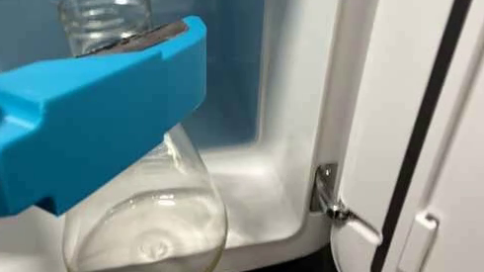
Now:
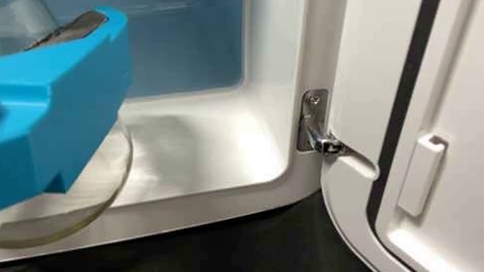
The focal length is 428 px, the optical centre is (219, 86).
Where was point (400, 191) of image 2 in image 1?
[400, 256]
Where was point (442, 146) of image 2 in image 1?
[434, 224]
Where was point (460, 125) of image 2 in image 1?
[450, 207]
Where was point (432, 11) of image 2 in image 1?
[426, 119]
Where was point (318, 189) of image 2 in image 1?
[327, 245]
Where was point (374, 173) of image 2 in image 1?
[378, 239]
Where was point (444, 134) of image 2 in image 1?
[437, 212]
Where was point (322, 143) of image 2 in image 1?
[333, 211]
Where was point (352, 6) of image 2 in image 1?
[360, 102]
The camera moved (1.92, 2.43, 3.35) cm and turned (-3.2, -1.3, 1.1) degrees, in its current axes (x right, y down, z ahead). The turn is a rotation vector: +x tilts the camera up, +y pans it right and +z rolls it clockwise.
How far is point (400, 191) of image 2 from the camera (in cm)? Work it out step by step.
Same point in image 1: (400, 256)
Lens distortion: small
With the camera's turn undone = (400, 256) rotated by (3.2, 1.3, -1.1) degrees = (411, 227)
Disparity in y = 227 - 191 = 36 px
Pixels from centre = 227 - 86 = 141 px
Depth = (focal length * move down - pixels from centre * move ahead) / disparity = (428 * 2.43 - 141 * 3.35) / 36 = (1040.04 - 472.35) / 36 = 567.69 / 36 = 15.8 cm
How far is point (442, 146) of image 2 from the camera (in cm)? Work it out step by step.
Same point in image 1: (434, 224)
Lens distortion: small
With the camera's turn undone = (434, 224) rotated by (3.2, 1.3, -1.1) degrees = (445, 195)
Disparity in y = 195 - 146 = 49 px
Pixels from centre = 195 - 86 = 109 px
Depth = (focal length * move down - pixels from centre * move ahead) / disparity = (428 * 2.43 - 109 * 3.35) / 49 = (1040.04 - 365.15) / 49 = 674.89 / 49 = 13.8 cm
